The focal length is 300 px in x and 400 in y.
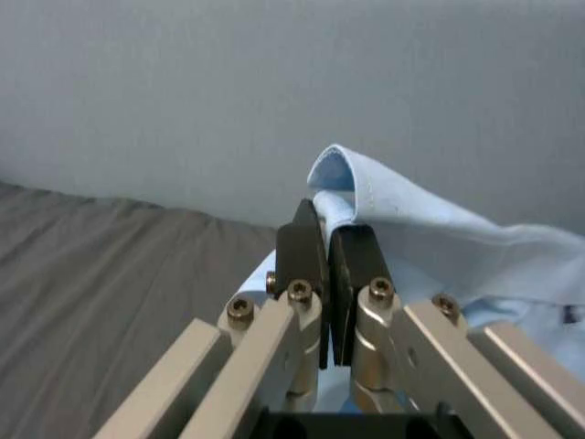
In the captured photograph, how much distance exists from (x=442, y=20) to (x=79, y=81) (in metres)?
0.65

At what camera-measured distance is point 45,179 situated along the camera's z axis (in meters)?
0.69

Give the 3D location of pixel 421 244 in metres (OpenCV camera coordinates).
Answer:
(0.061, 0.008, 0.136)

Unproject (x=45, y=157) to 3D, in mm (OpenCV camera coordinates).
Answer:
(-556, -110, 663)

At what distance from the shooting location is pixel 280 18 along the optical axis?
472 millimetres

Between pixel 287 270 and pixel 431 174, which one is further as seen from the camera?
pixel 431 174

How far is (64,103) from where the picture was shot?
59.6 cm

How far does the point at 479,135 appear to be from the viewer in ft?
1.65

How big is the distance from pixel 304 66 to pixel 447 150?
10.80 inches

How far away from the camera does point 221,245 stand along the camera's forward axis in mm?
569

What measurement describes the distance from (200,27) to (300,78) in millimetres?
179

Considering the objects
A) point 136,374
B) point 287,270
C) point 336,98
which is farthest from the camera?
point 336,98

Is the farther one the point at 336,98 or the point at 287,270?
the point at 336,98

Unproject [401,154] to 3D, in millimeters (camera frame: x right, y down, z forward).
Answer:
(202, -93, 536)

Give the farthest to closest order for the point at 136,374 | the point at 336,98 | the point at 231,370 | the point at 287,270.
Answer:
1. the point at 336,98
2. the point at 136,374
3. the point at 287,270
4. the point at 231,370

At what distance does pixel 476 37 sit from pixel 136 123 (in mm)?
612

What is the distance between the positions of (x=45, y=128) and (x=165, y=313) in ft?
1.49

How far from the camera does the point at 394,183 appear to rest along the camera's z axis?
0.13m

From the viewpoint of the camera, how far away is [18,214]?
0.60m

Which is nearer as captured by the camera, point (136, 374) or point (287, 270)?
point (287, 270)

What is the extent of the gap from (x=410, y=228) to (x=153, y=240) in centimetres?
53.7

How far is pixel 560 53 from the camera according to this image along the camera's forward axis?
435 millimetres

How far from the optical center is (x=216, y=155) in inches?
23.44
